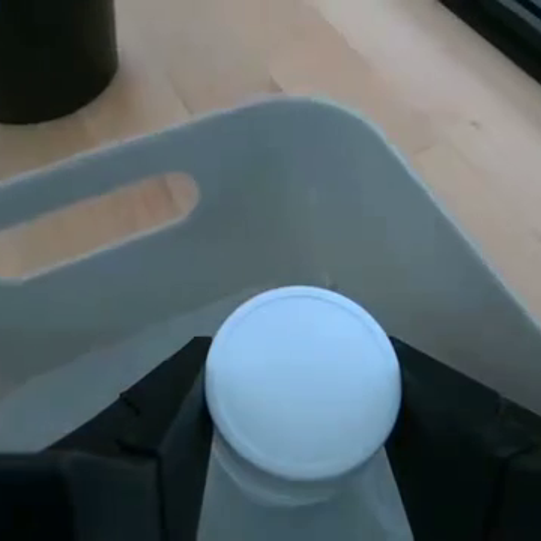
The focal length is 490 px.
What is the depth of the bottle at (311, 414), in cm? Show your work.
Actual size ≈ 3.3 cm
Edges: (211, 414), (397, 414)
Size in pixels = 397 - 211 = 186 px
Distance from the camera = focal length · actual size / size in pixels = 490 · 3.3 / 186 = 8.7 cm
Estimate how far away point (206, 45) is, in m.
0.253
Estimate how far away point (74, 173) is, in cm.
10.9
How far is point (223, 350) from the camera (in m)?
0.087
